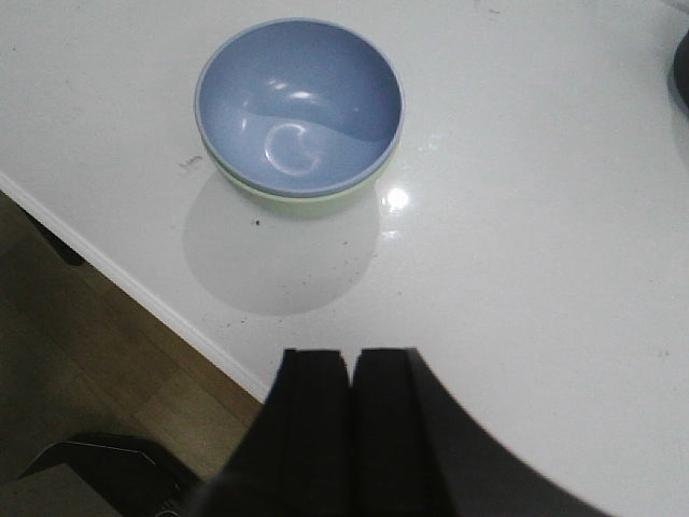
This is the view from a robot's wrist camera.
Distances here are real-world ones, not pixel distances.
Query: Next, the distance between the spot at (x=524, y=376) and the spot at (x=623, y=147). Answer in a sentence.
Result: A straight line from the spot at (x=524, y=376) to the spot at (x=623, y=147) would be 8.5 in long.
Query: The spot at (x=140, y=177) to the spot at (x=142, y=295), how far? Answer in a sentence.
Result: The spot at (x=140, y=177) and the spot at (x=142, y=295) sit about 3.7 in from each other.
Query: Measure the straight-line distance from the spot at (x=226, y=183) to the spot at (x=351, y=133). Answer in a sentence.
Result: A string stretched from the spot at (x=226, y=183) to the spot at (x=351, y=133) would measure 4.0 in.
